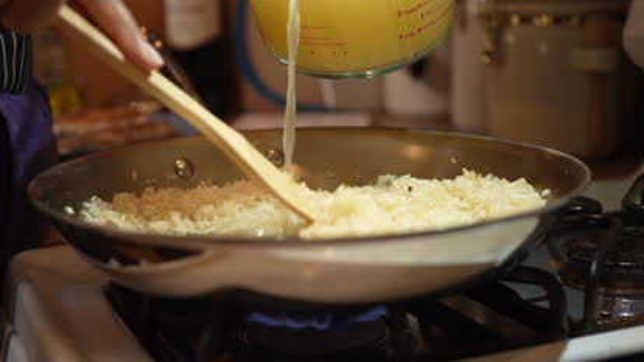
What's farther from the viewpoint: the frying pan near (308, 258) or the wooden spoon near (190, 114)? The wooden spoon
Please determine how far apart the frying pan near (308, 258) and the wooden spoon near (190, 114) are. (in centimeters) 15.3 centimetres
